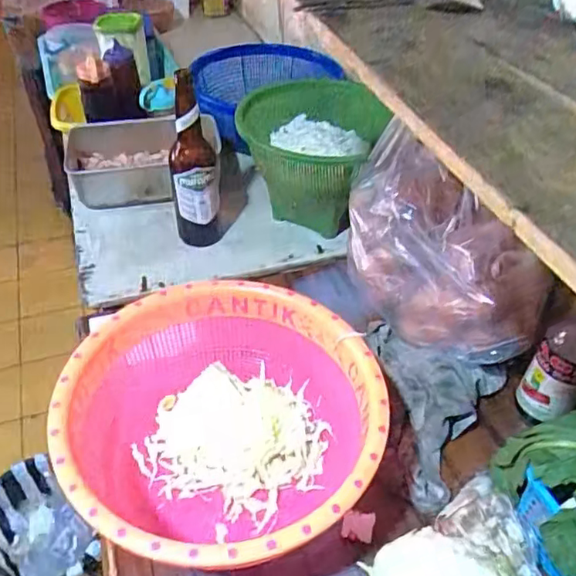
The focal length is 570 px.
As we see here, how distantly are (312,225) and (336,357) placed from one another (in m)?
0.392

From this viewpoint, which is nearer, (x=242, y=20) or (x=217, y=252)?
(x=217, y=252)

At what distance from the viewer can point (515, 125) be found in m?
0.358

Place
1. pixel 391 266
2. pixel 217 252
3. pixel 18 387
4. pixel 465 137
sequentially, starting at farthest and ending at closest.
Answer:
pixel 18 387, pixel 217 252, pixel 391 266, pixel 465 137

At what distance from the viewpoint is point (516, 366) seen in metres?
0.783

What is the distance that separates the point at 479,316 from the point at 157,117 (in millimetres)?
729

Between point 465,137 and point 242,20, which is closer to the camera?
point 465,137

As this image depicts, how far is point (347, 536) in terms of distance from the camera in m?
0.596

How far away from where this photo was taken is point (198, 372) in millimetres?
714

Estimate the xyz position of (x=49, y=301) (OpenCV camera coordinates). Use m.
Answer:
(-0.772, 0.044, 1.831)

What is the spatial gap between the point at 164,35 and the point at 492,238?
145.8cm

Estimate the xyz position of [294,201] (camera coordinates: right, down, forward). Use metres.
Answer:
(0.011, -0.143, 0.940)

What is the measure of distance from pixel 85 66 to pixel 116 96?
81mm

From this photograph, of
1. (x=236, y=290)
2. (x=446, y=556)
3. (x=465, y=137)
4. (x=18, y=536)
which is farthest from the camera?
(x=18, y=536)

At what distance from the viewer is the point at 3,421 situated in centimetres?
153.6

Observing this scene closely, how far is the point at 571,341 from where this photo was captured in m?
0.647

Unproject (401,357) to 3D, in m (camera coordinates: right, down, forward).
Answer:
(0.150, 0.093, 0.751)

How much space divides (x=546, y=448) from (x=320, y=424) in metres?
0.244

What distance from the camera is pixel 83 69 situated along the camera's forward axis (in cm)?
102.5

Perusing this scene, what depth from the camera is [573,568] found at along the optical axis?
498 millimetres

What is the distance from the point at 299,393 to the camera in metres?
0.699

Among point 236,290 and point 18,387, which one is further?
point 18,387

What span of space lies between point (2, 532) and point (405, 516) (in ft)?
2.944
